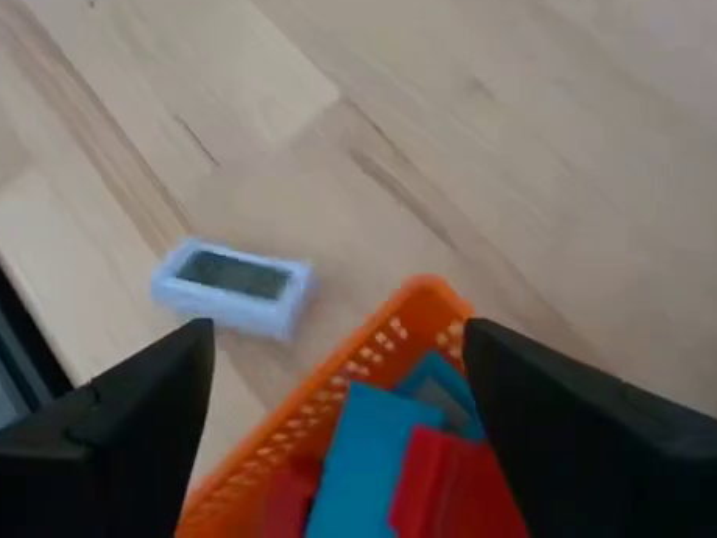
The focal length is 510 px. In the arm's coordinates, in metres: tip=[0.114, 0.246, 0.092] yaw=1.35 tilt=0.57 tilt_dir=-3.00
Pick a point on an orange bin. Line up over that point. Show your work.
Orange bin: at (413, 328)
Where the gripper would land: (371, 342)
Offset right in the image ≈ 0.014 m
Offset up in the image ≈ 0.005 m
Image right, in the arm's axes = (cos(yaw), sin(yaw)) = (cos(1.35), sin(1.35)) = (0.219, 0.976)
Image up, in the arm's axes = (-sin(yaw), cos(yaw)) = (-0.976, 0.219)
Move = offset right × image right + offset up × image up = 0.014 × (0.219, 0.976) + 0.005 × (-0.976, 0.219) = (-0.002, 0.015) m
Target = tip + move = (0.114, 0.246) + (-0.002, 0.015) = (0.112, 0.261) m
Length of the move = √((-0.002)² + 0.015²) = 0.015 m
Lined up before moving (within 0.02 m)? 0.015 < 0.02, so yes
